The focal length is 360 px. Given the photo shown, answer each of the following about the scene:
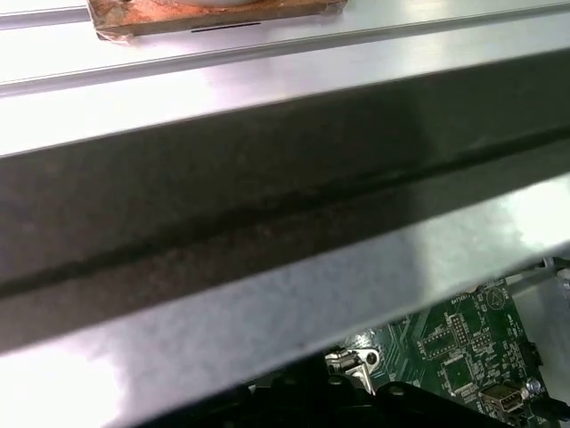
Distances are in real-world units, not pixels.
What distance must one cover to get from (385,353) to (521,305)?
0.108 metres

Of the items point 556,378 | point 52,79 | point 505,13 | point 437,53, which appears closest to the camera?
point 52,79

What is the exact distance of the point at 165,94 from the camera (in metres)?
0.199

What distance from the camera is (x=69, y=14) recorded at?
19.4cm

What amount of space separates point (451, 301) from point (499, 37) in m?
0.206

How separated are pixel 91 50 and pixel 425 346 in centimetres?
24.2

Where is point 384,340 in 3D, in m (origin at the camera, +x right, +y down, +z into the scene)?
(0.052, 0.063, 0.182)

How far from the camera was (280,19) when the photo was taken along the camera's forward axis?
0.224 metres

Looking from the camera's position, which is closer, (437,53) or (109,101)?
(109,101)

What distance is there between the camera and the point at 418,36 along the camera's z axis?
24.6 centimetres

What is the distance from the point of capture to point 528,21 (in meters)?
0.271

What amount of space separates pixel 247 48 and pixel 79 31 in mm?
93

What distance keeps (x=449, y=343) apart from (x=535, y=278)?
0.089m

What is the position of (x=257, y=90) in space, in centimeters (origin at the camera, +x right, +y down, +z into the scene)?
(-1.5, -7.6, 21.2)

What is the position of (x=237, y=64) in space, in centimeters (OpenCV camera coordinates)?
(-2.8, -9.2, 21.2)

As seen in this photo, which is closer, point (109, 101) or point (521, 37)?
point (109, 101)

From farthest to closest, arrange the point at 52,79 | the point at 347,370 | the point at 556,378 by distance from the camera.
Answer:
the point at 556,378 > the point at 52,79 > the point at 347,370

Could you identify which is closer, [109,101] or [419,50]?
[109,101]

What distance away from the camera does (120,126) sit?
0.190m

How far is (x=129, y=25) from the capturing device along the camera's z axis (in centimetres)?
19.4

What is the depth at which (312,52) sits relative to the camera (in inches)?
8.87

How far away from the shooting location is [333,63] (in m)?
0.227

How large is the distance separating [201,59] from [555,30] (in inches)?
10.83
